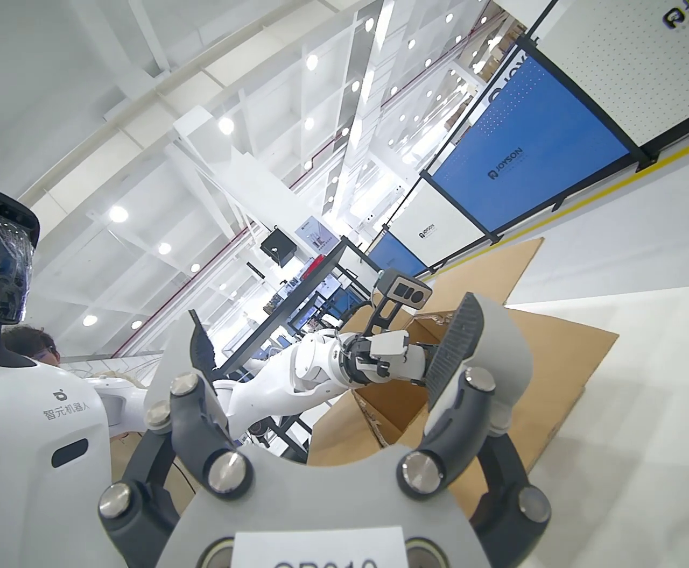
In camera coordinates, the point at [259, 55] has a depth of 11.1 feet.
The point at [345, 470] sits 0.2 feet from the camera.
In this photo, of the point at [548, 277] and the point at [596, 290], the more distant one is the point at [548, 277].
